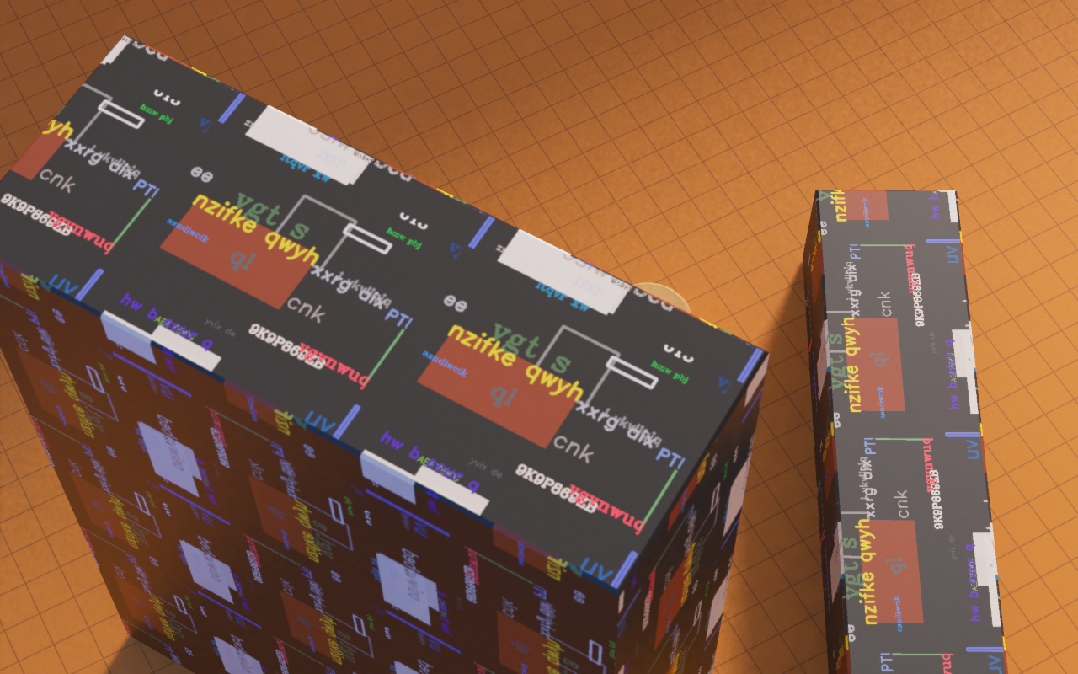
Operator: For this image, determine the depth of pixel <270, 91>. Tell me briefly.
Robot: Depth: 705 mm.
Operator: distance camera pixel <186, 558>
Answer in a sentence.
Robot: It's 519 mm away.
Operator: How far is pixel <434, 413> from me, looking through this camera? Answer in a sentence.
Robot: It's 409 mm away.
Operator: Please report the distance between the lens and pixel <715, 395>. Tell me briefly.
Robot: Estimated at 410 mm.
